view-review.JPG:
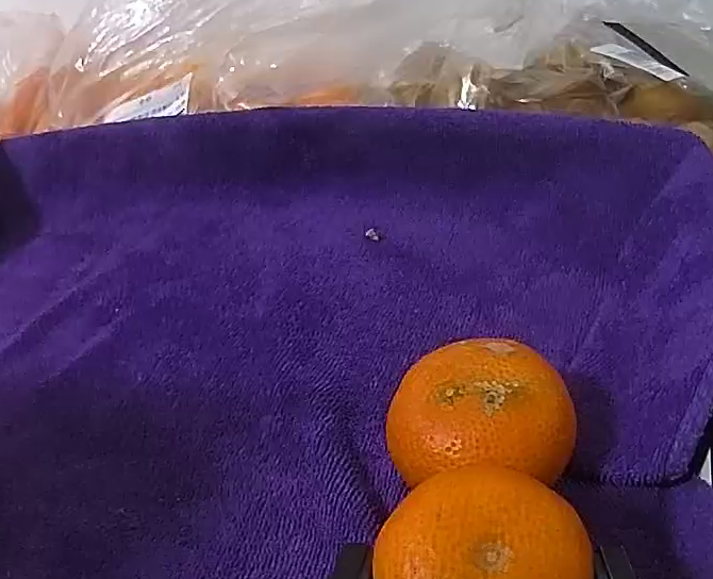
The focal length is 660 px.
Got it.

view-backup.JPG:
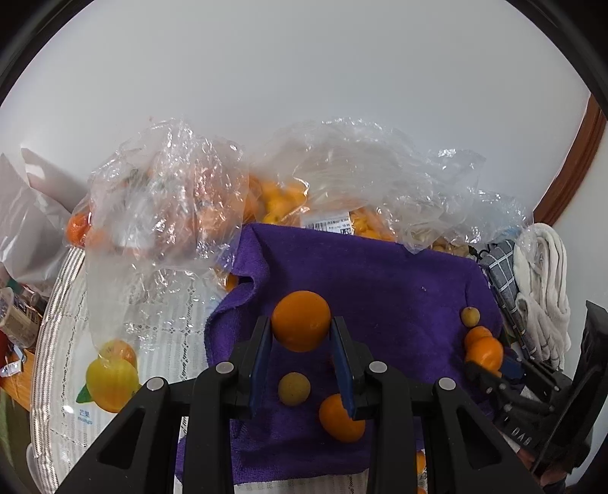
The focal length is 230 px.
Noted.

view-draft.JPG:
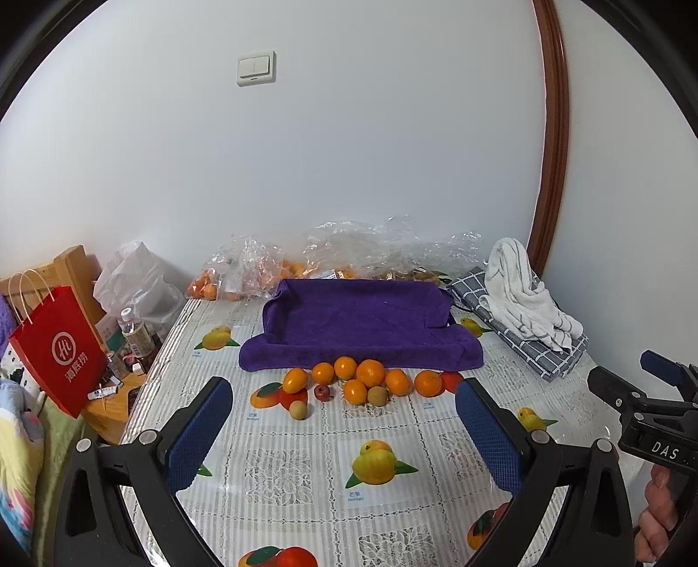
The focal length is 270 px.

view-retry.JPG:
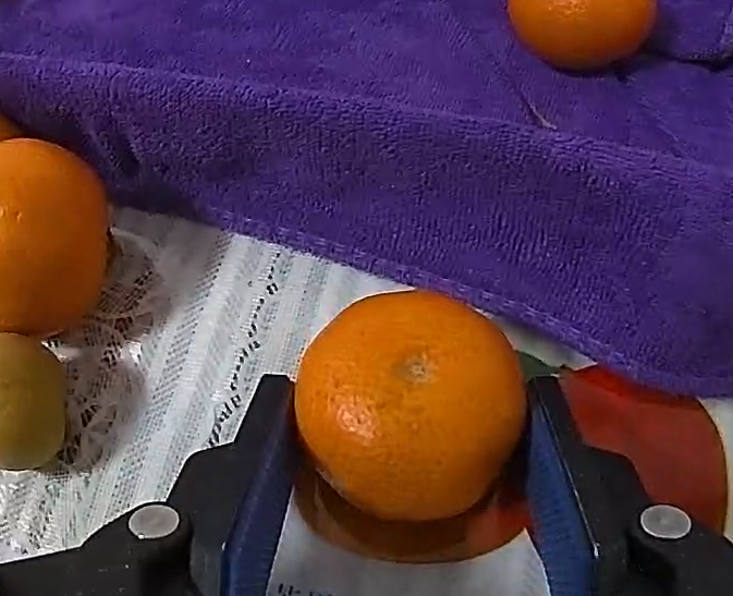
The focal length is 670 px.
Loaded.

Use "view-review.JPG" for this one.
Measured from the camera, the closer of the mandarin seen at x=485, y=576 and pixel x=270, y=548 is the mandarin seen at x=485, y=576.
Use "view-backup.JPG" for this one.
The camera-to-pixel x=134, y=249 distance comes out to 18.0 cm.
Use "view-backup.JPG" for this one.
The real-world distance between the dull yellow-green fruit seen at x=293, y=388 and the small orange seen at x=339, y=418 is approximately 3.8 cm.
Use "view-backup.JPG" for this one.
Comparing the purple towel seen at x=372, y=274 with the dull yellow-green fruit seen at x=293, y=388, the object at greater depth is the purple towel.
